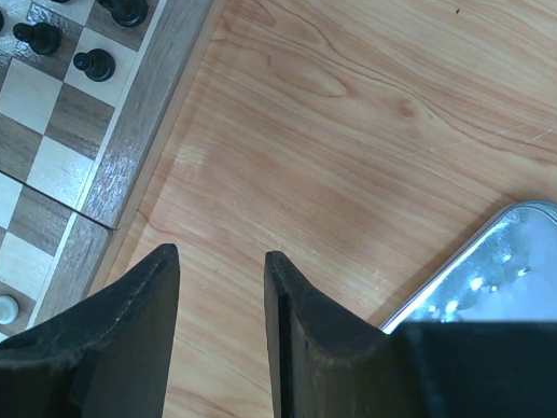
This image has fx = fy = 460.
How much reach is still needed along the approach axis to get level with the metal tray near (x=539, y=270)? In inches, please. 1.6 in.
With respect to the gripper, is the metal tray near (x=539, y=270) located on the left or on the right? Right.
